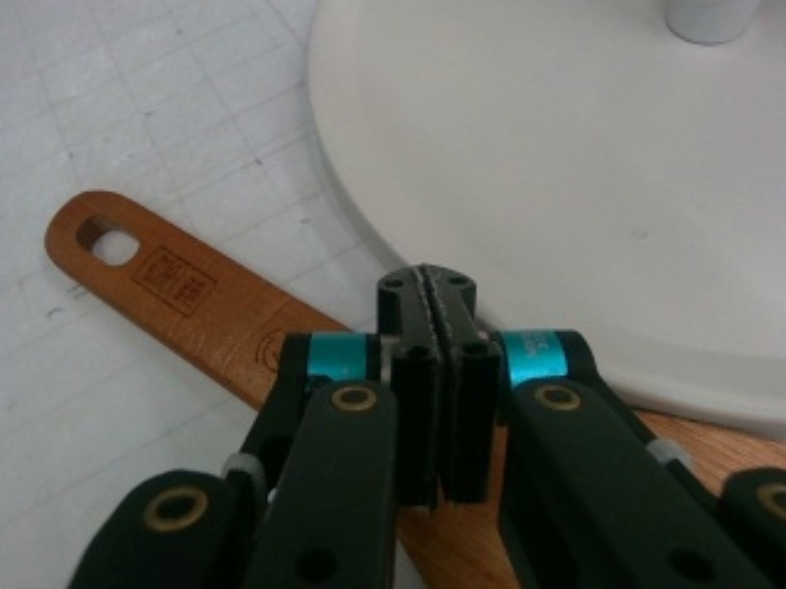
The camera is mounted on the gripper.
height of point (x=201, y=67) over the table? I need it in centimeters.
about 0.0 cm
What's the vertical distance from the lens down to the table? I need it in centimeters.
about 11.3 cm
